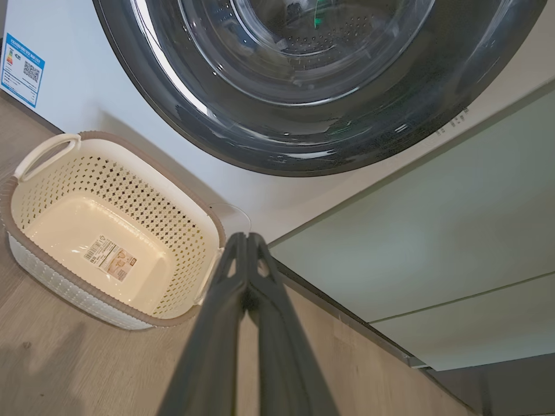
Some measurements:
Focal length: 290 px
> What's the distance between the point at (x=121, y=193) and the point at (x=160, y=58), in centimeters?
25.5
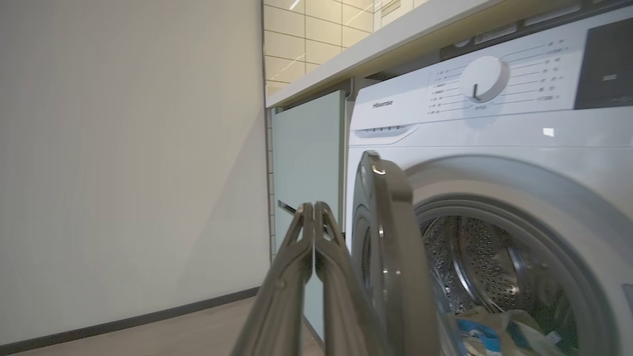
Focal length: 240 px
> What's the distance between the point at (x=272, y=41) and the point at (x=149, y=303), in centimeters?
124.9
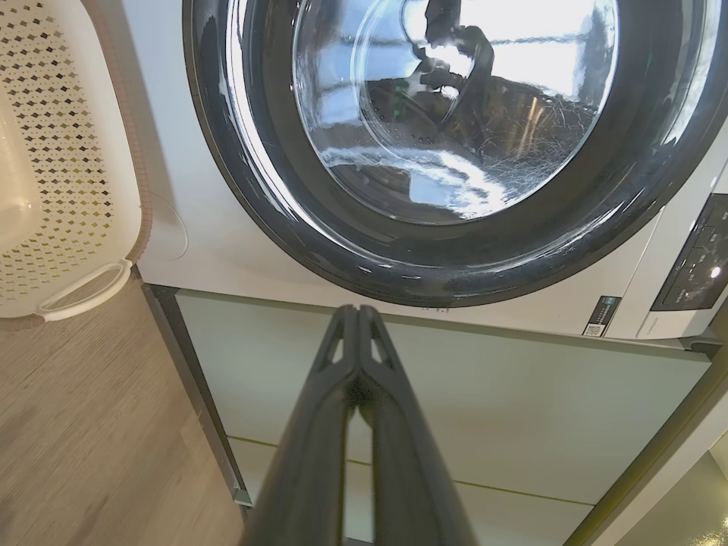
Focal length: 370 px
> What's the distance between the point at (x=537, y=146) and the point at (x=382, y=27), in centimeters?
19.4
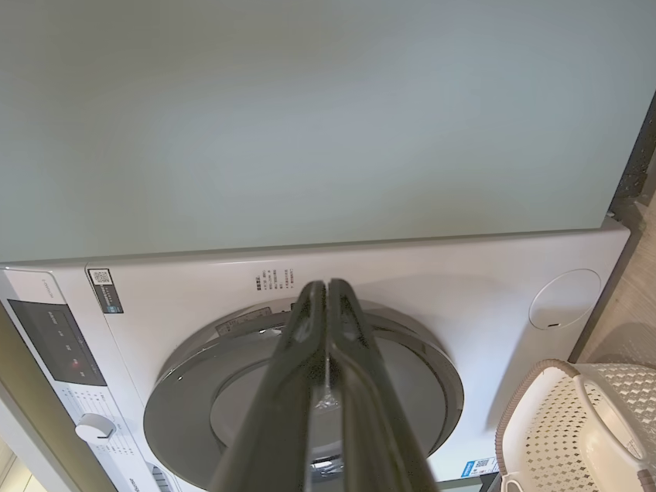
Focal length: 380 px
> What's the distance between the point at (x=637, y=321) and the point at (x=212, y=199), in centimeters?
57.9
